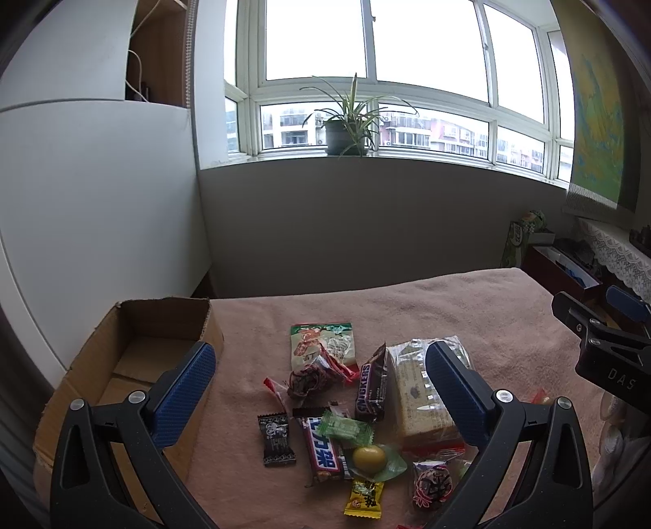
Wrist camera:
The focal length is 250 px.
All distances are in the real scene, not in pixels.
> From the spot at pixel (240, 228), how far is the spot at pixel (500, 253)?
0.990 m
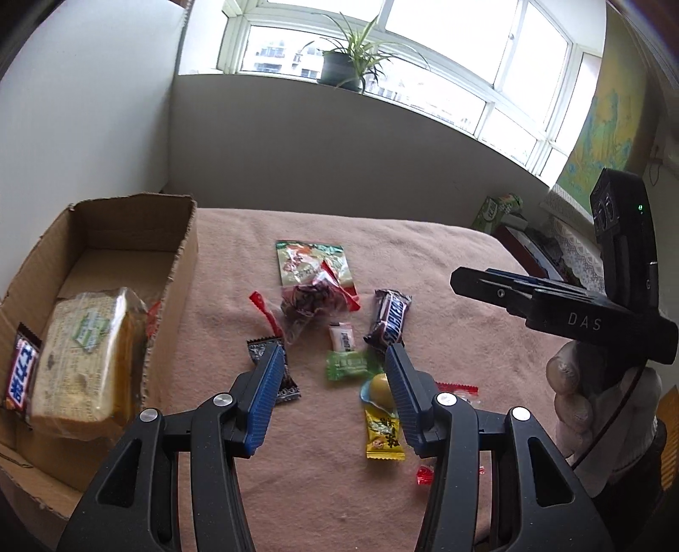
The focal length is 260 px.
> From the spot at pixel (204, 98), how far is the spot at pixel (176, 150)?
0.168 m
